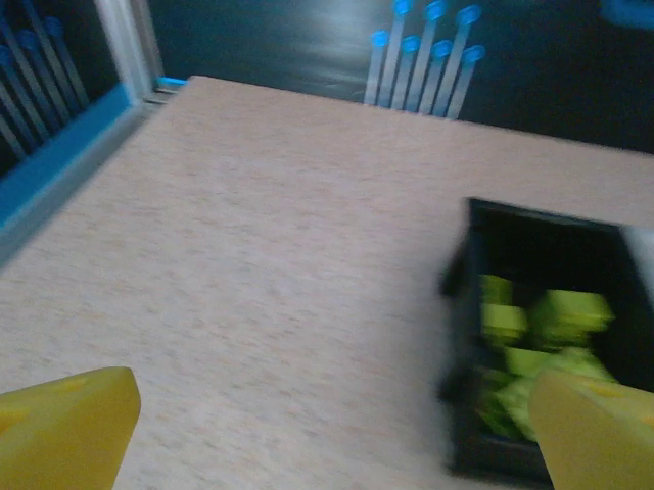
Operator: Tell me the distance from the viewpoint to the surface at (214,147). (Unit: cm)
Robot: Around 45.0 cm.
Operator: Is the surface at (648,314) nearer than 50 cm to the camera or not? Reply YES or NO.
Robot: YES.
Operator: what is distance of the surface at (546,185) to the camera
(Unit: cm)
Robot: Around 44.6 cm.
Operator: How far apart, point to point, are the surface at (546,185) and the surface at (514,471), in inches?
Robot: Around 13.2 in.
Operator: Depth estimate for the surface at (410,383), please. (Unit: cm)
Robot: Around 28.0 cm.
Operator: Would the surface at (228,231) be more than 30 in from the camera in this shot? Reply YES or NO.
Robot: NO.
